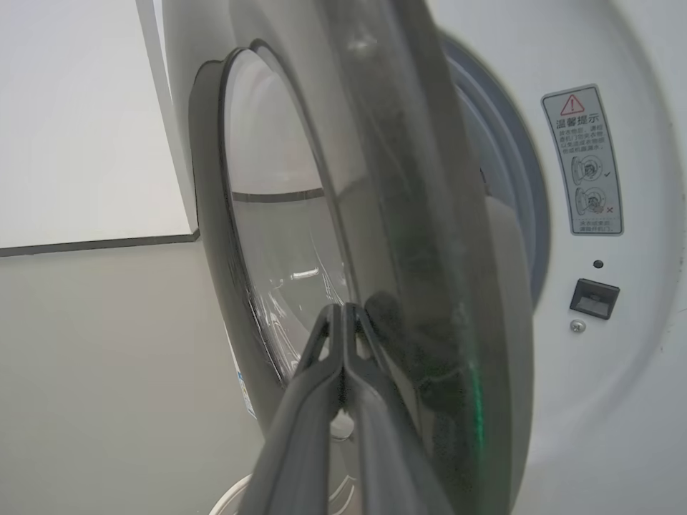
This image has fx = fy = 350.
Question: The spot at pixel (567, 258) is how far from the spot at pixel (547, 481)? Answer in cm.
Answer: 17.3 cm

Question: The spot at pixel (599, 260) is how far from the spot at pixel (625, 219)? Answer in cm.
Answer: 2.8 cm

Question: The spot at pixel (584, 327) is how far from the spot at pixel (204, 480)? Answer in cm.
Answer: 65.0 cm

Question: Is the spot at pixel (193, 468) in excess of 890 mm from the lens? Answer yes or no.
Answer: no

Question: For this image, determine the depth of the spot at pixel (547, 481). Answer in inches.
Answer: 10.3 in

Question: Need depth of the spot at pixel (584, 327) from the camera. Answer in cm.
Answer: 22.8 cm

